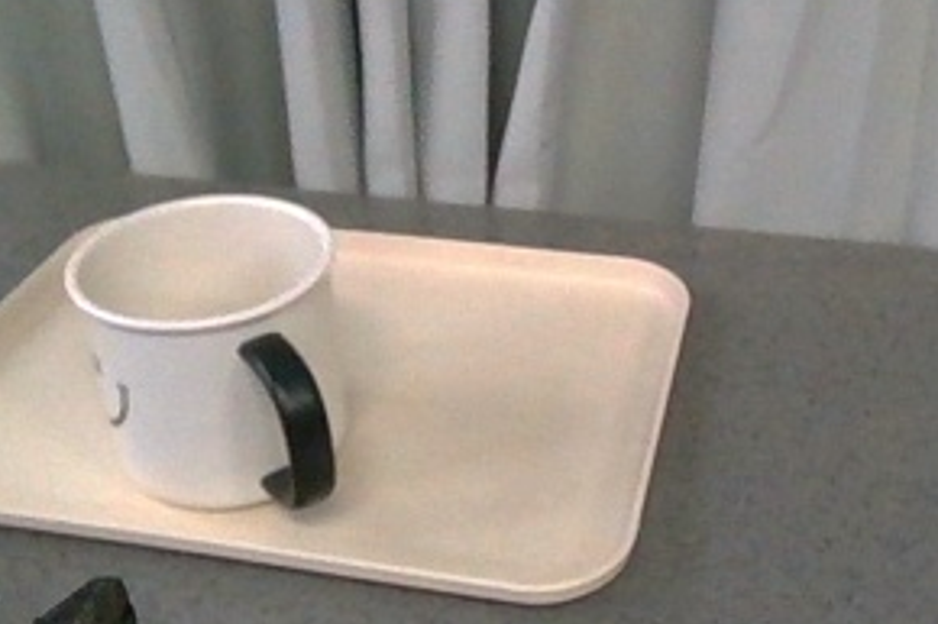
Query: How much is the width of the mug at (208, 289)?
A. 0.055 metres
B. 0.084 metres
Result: B
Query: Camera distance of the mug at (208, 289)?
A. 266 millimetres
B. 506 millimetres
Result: B
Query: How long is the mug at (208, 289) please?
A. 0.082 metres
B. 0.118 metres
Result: B
